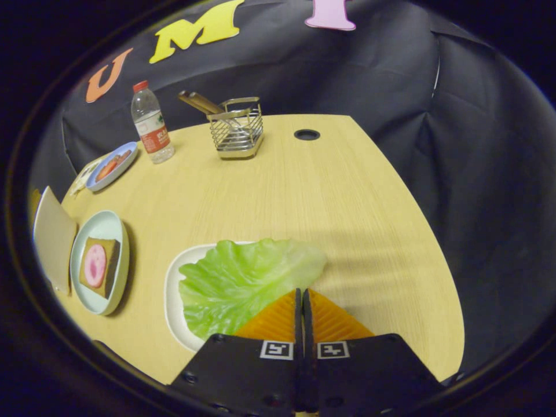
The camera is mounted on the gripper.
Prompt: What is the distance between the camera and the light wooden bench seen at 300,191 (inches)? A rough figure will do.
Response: 10 inches

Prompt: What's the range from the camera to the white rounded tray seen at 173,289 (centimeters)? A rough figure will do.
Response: 15 centimeters

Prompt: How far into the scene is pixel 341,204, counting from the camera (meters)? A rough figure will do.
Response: 0.23 meters

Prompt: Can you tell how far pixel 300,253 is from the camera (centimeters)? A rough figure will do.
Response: 17 centimeters

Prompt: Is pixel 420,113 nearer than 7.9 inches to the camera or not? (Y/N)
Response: N

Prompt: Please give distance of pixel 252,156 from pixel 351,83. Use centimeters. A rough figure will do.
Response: 50 centimeters

